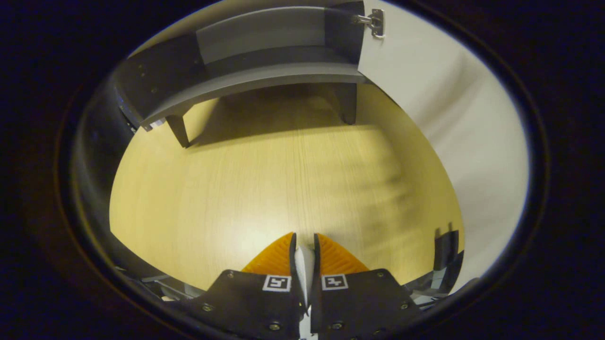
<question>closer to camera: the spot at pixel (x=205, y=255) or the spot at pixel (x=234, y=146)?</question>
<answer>the spot at pixel (x=205, y=255)</answer>
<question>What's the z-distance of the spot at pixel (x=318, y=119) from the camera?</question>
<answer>25.4 cm</answer>
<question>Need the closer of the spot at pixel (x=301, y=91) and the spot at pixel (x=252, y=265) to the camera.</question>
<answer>the spot at pixel (x=252, y=265)</answer>
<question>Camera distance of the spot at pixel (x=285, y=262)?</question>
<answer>9.1 cm</answer>
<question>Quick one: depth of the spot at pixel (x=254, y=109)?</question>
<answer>27.0 cm</answer>
